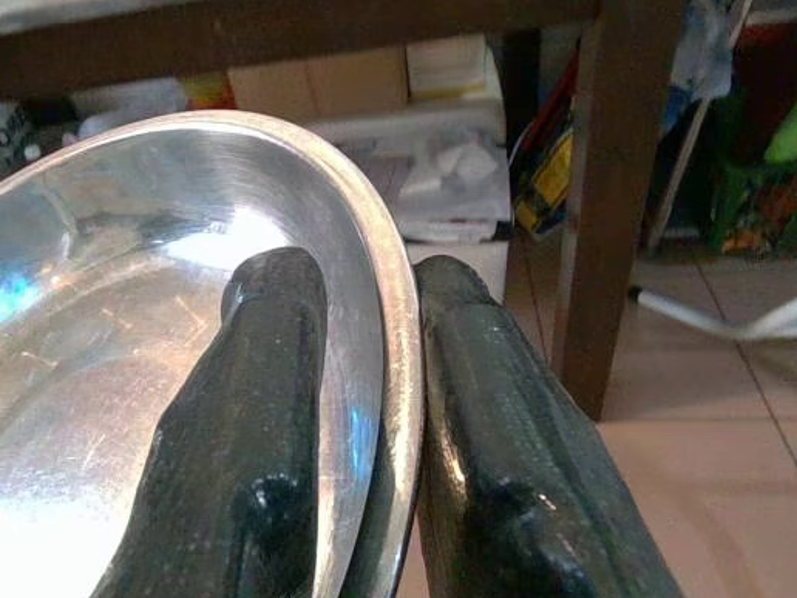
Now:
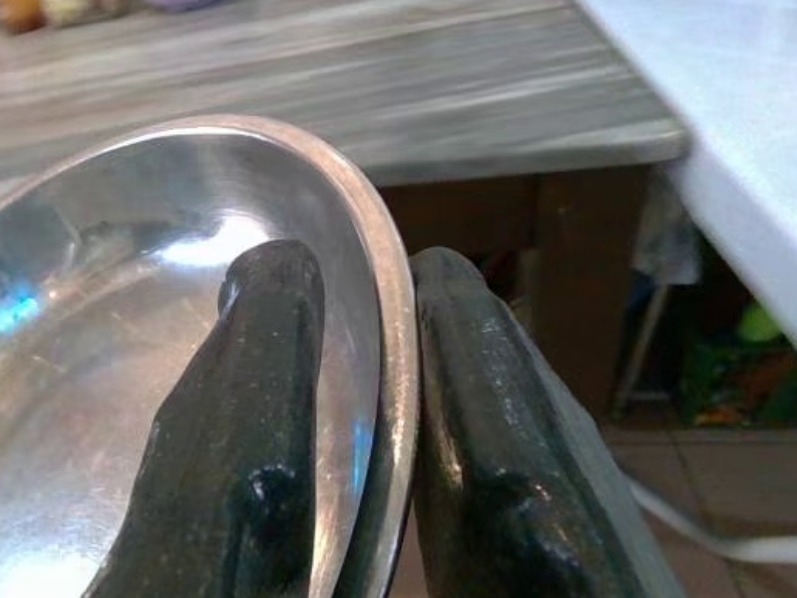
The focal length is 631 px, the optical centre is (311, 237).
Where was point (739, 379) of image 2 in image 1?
[763, 203]
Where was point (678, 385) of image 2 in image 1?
[708, 213]
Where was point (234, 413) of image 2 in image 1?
on the gripper
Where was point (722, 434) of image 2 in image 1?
[744, 261]
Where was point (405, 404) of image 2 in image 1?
on the gripper
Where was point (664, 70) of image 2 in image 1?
out of view
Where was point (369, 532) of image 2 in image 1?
on the gripper
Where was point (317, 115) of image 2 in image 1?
out of view
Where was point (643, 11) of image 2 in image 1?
out of view
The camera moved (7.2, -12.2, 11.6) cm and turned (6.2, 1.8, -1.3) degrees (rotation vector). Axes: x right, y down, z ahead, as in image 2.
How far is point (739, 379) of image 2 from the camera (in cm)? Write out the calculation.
Same point in image 1: (763, 203)
Lens distortion: small
Without the rotation = (763, 203) rotated by (-6.2, -1.8, 1.3) degrees = (734, 281)
Shift in y = 281 - 379 = -98 px
Pixels from centre = 281 - 237 = 44 px
Depth = (focal length × move down - pixels from centre × move ahead) / shift = (631 × (-12.2) - 44 × 11.6) / (-98) = (-7698.2 - 510.4) / (-98) = -8208.6 / (-98) = 83.8 cm
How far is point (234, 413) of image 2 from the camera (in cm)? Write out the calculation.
Same point in image 1: it moves with the camera, so can't triangulate
Depth ≈ 6.2 cm
